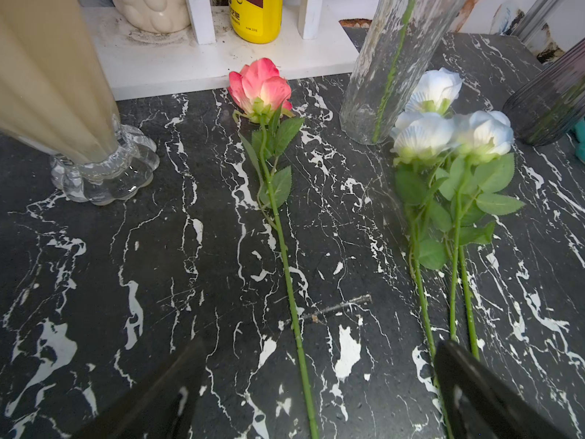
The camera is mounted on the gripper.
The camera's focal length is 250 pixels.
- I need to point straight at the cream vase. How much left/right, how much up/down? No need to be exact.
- left 6 in, up 3 in
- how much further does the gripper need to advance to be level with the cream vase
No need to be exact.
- approximately 4 in
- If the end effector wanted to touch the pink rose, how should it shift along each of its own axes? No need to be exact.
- left 3 in, up 3 in, forward 10 in
